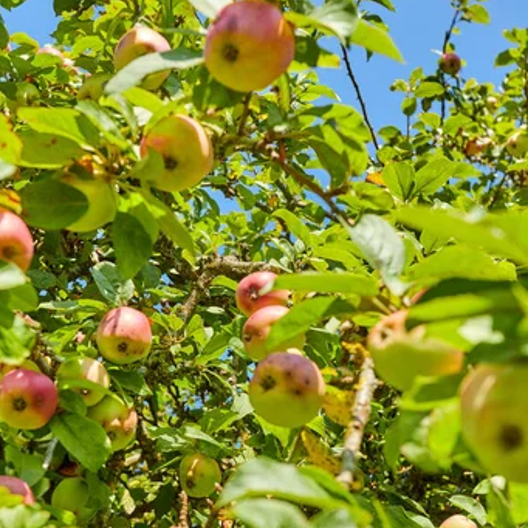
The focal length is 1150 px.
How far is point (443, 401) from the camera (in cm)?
67.7
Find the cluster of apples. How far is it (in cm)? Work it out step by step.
Location: (282, 367)
Endpoints: (251, 273), (298, 426)
Apparent size = √((298 - 251)² + (426 - 273)²) = 160 px
Actual size ≈ 12.4 cm
Depth = focal length · actual size / apparent size = 1150 · 12.4 / 160 = 89.1 cm
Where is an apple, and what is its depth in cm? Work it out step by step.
Location: (409, 352)
Endpoints: (369, 339), (462, 367)
Apparent size = √((462 - 369)² + (367 - 339)²) = 97 px
Actual size ≈ 5.9 cm
Depth = focal length · actual size / apparent size = 1150 · 5.9 / 97 = 69.9 cm
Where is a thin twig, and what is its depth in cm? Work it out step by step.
Location: (358, 423)
Endpoints: (344, 485), (370, 358)
Apparent size = √((370 - 344)² + (485 - 358)²) = 130 px
Actual size ≈ 8.4 cm
Depth = focal length · actual size / apparent size = 1150 · 8.4 / 130 = 74.3 cm
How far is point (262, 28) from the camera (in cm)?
76.6
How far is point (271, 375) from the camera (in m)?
0.888
